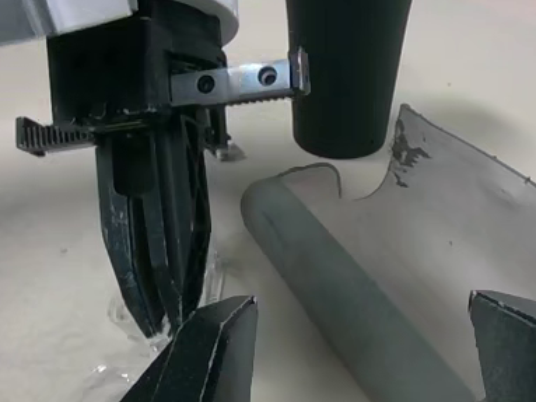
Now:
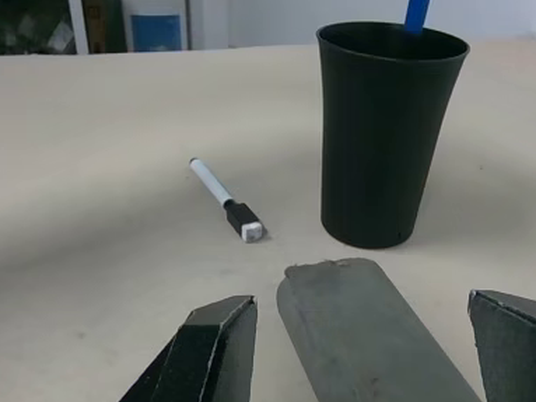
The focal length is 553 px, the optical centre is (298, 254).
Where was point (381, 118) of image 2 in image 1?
[345, 18]
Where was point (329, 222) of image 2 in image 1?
[301, 136]
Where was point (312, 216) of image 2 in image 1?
[283, 132]
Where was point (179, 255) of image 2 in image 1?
hidden
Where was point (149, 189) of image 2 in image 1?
hidden
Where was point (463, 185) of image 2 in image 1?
[432, 99]
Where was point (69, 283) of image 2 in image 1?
[46, 206]
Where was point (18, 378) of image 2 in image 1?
[5, 291]
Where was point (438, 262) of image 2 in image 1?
hidden
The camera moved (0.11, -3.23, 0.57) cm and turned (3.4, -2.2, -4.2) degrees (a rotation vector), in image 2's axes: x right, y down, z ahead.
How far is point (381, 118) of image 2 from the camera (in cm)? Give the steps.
Same point in image 1: (345, 18)
Lens distortion: small
Without the rotation = (345, 18) rotated by (-3.4, 2.2, 4.2) degrees = (381, 60)
Parallax in y = 60 - 118 = -58 px
Pixels from centre = 60 - 254 = -194 px
Depth = (focal length * move down - pixels from centre * move ahead) / parallax = (553 * (-3.23) - (-194) * 0.57) / (-58) = (-1786.19 - (-110.58)) / (-58) = -1675.61 / (-58) = 28.9 cm
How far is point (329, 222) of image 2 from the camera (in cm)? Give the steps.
Same point in image 1: (301, 136)
Lens distortion: small
Without the rotation = (301, 136) rotated by (-3.4, 2.2, 4.2) degrees = (329, 171)
Parallax in y = 171 - 222 = -51 px
Pixels from centre = 171 - 254 = -83 px
Depth = (focal length * move down - pixels from centre * move ahead) / parallax = (553 * (-3.23) - (-83) * 0.57) / (-51) = (-1786.19 - (-47.31)) / (-51) = -1738.88 / (-51) = 34.1 cm
